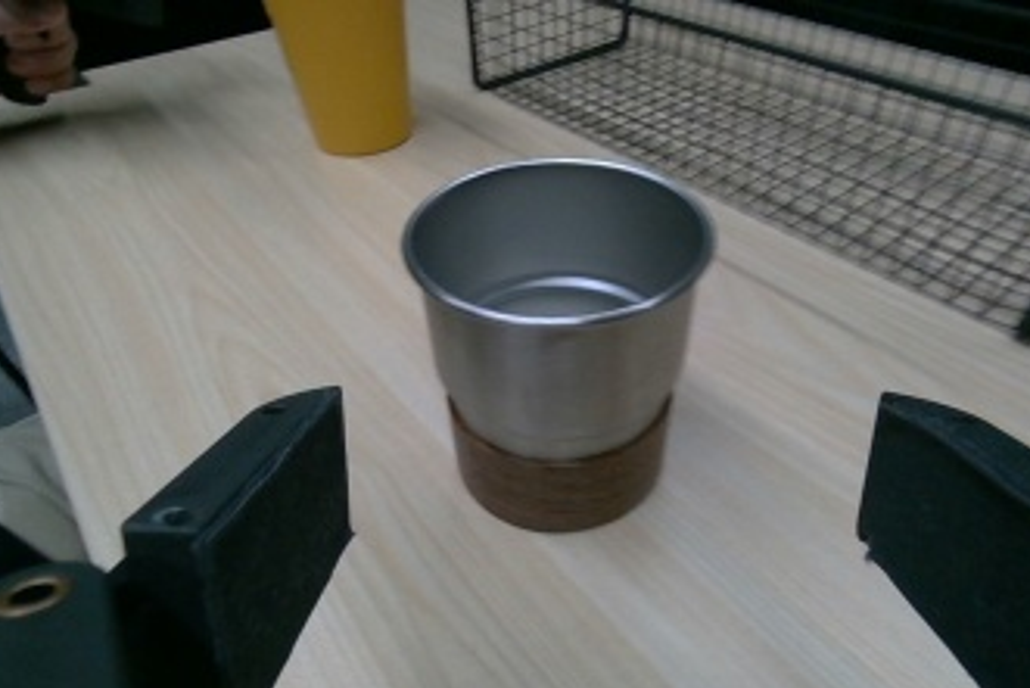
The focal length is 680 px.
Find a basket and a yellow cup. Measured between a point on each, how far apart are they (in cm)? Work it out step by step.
Basket: pixel (972, 154), depth ≈ 37.9 cm
Yellow cup: pixel (343, 35), depth ≈ 34.5 cm
Gap in the image plane ≈ 34.8 cm
Depth gap = 37.9 - 34.5 = 3.4 cm
Total distance = √(gap in the image plane² + depth gap²) = √(34.8² + 3.4²) = 35.0 cm
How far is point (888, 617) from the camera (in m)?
0.181
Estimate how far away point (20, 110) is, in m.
0.467
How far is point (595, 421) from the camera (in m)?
0.170
